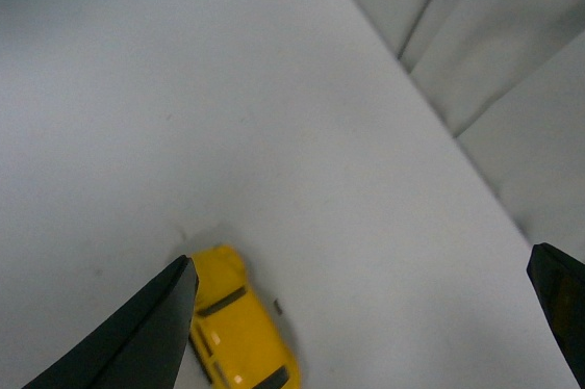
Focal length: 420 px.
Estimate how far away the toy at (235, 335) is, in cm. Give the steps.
Actual span ≈ 4.4 cm
Edge pixels: (198, 354), (270, 318)
Apparent span = √((270 − 198)² + (354 − 318)²) = 80 px
Depth = focal length × actual span / apparent span = 420 × 4.4 / 80 = 23.1 cm
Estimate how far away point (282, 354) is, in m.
0.219
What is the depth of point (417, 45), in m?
0.391
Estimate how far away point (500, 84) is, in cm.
32.6
